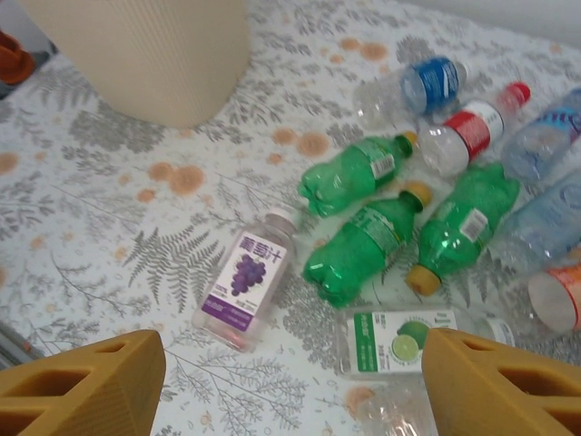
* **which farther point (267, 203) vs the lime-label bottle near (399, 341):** Point (267, 203)
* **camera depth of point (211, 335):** 15.0 in
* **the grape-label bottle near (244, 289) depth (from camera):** 14.1 in
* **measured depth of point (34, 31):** 25.1 in
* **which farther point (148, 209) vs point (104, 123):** Point (104, 123)
